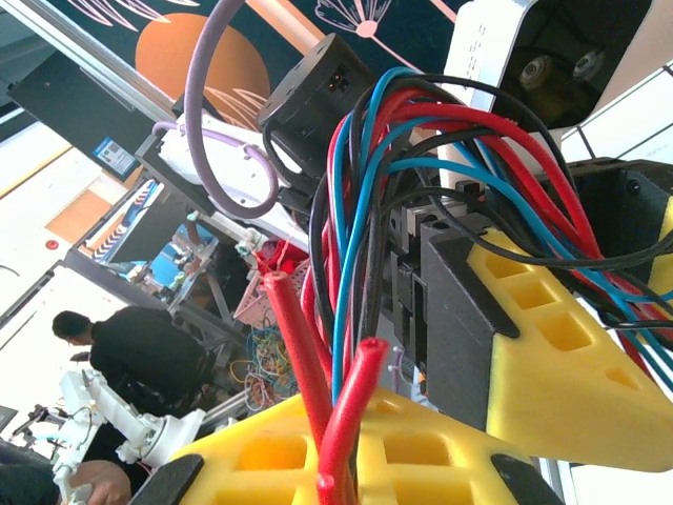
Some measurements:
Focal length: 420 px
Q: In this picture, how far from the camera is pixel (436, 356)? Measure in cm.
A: 12.5 centimeters
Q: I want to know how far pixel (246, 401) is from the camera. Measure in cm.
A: 78.5 centimeters
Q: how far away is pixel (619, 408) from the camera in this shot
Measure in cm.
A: 8.5 centimeters
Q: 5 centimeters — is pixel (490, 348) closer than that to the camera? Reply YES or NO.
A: NO
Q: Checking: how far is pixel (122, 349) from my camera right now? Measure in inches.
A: 97.5 inches
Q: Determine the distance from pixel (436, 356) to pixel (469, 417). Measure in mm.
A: 20 millimeters
